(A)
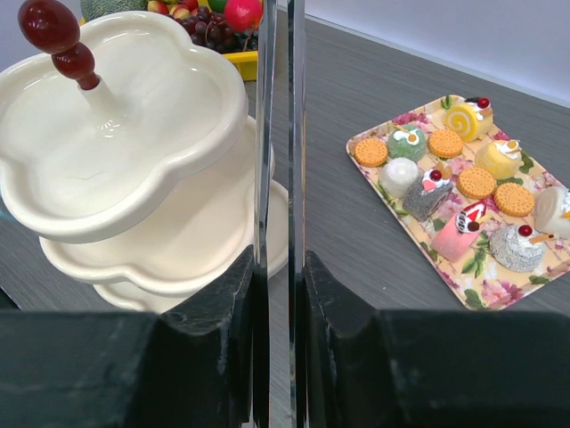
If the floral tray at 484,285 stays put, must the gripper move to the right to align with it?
yes

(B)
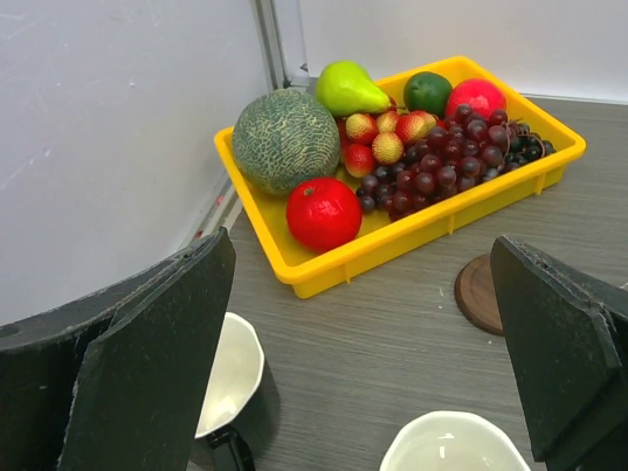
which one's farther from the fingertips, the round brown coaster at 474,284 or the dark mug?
the round brown coaster

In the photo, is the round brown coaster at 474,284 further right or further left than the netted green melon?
right

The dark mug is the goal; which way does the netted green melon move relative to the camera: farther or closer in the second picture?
closer

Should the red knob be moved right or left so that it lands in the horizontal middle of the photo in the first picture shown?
right

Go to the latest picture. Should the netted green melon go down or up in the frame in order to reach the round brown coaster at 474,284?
down

